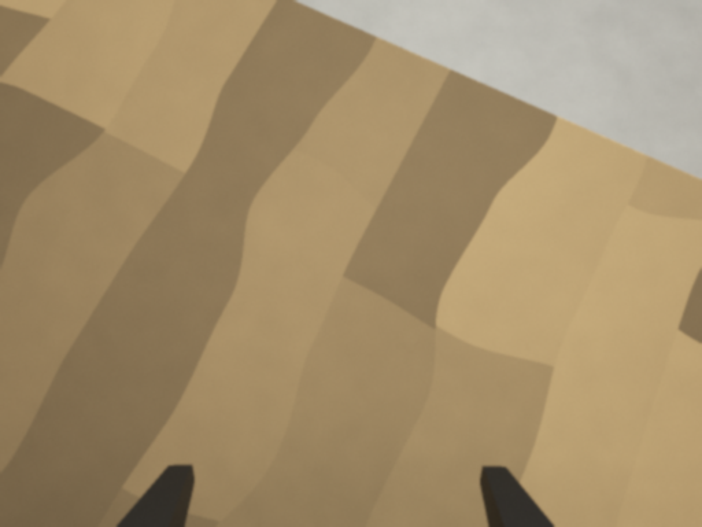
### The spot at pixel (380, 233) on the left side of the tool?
No.

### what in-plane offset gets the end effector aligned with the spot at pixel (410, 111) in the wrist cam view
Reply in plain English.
Needs 0.025 m to the right and 0.062 m up to point at the spot at pixel (410, 111).

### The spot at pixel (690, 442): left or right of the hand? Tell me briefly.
Right!

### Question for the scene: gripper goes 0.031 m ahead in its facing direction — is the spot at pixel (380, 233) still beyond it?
Yes.

